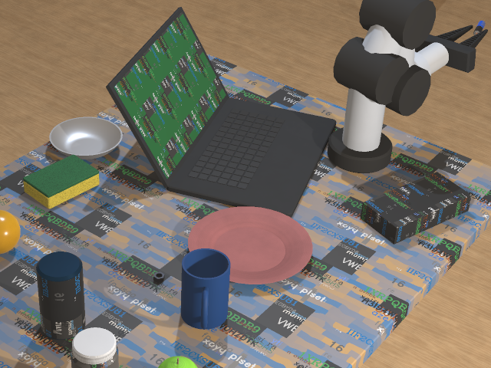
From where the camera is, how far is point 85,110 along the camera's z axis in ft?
11.12

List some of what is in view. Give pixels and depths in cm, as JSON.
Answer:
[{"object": "plate", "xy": [255, 243], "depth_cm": 168.2}, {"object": "sponge", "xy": [60, 181], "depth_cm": 175.4}]

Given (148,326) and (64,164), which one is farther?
(64,164)

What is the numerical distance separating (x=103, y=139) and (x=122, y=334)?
1.769 feet

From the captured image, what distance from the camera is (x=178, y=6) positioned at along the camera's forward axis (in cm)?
410.6

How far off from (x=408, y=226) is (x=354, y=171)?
8.32 inches

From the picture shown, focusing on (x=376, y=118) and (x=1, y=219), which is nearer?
(x=1, y=219)

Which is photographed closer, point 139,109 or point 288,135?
point 139,109

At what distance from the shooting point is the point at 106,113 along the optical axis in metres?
2.01

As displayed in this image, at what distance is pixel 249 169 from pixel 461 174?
409mm

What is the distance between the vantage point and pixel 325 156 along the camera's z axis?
192.5 cm

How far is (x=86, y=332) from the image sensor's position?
131.4cm

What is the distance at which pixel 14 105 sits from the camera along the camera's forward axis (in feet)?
11.12

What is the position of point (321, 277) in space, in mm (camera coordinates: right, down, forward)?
(124, 153, 1625)

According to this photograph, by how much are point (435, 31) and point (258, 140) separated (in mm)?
2307

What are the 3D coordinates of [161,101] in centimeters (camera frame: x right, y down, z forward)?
(-15.6, -15.3, 184.1)

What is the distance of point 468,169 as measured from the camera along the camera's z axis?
1.91 m

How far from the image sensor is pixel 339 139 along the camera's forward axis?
6.267ft
